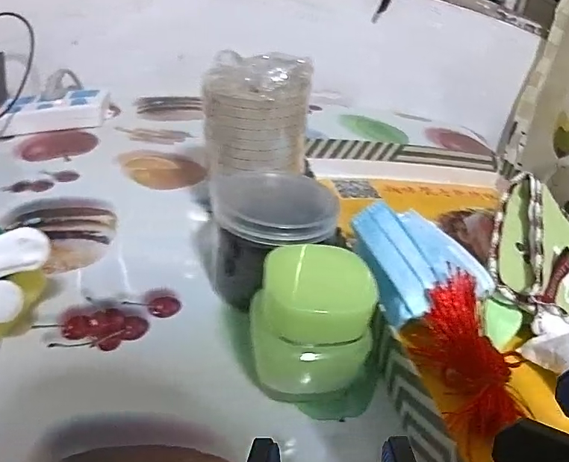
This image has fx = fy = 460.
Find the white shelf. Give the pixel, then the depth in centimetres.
not in the image
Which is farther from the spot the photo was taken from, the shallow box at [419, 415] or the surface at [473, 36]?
surface at [473, 36]
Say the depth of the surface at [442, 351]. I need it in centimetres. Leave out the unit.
22.1
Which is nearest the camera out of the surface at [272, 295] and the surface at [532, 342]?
surface at [272, 295]
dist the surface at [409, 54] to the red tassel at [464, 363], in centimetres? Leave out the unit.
56.3
